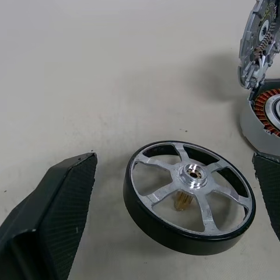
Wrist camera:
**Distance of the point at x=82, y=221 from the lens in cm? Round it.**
8 cm

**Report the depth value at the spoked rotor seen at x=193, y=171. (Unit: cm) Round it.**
15 cm

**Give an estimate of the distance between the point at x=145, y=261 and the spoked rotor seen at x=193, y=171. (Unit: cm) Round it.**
6 cm

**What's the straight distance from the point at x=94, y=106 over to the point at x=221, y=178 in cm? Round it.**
13 cm

